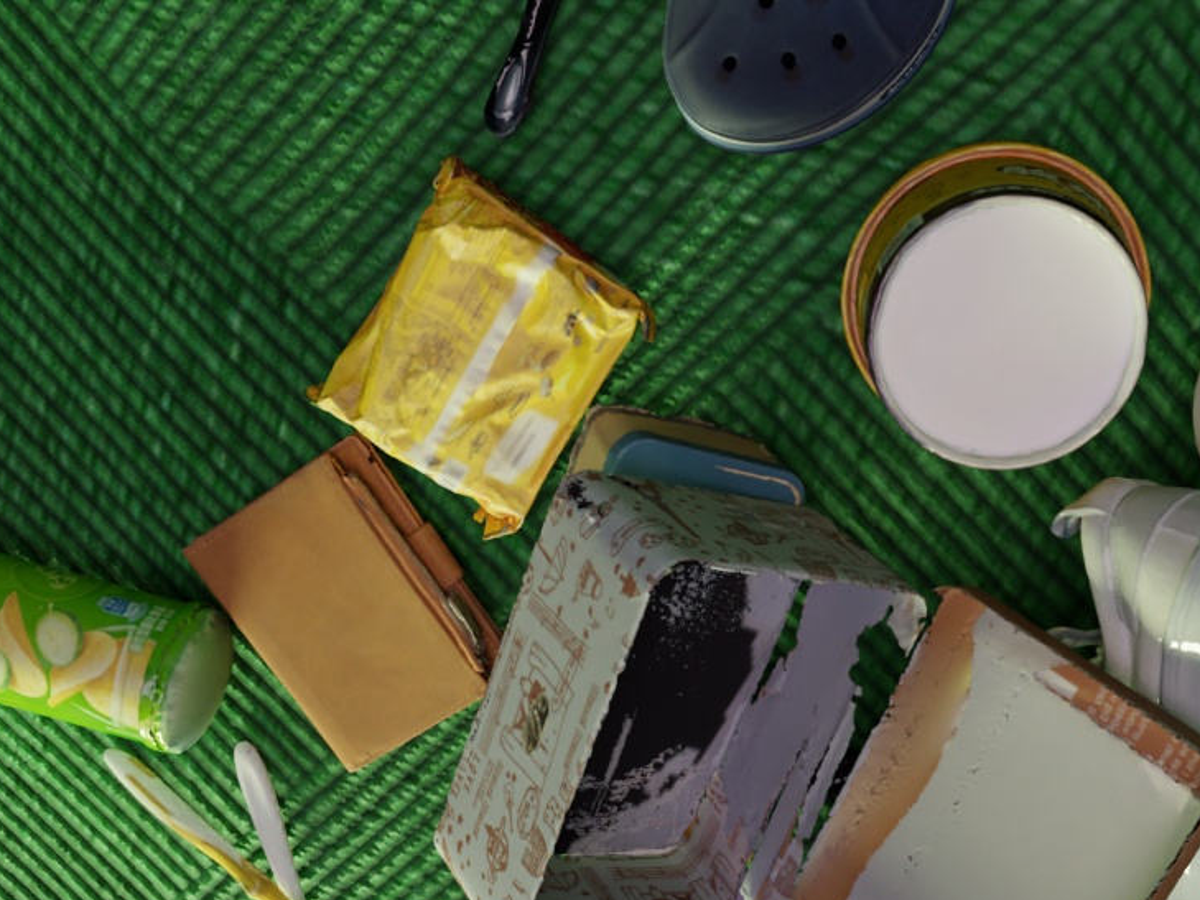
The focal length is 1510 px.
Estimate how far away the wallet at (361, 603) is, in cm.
68.8
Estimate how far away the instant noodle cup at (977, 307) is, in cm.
55.5
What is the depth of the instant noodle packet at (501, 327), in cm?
63.2
